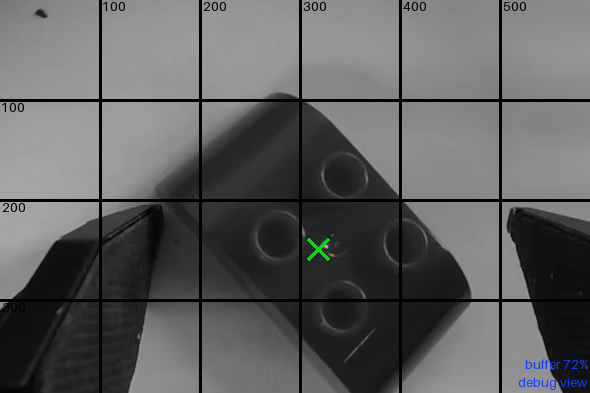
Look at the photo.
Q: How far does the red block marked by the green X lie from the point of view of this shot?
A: The camera is 92 mm from the red block marked by the green X.
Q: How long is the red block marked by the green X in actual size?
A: Somewhere around 54 mm.
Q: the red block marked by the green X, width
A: That'd be about 31 mm.
